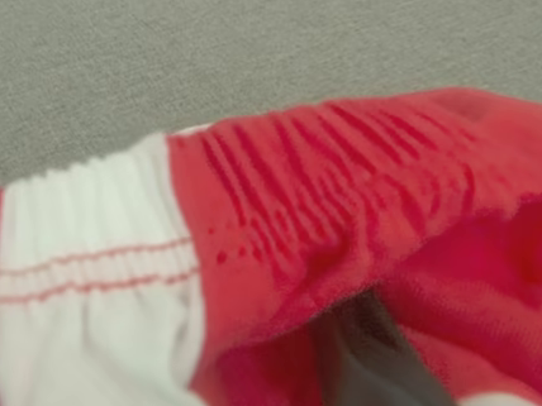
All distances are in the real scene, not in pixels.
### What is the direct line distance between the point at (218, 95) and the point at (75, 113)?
About 2.3 inches.

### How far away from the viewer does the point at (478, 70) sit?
About 11.0 inches.

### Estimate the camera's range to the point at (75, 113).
About 9.9 inches.

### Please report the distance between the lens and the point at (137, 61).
About 10.8 inches.

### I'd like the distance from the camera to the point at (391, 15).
About 11.8 inches.

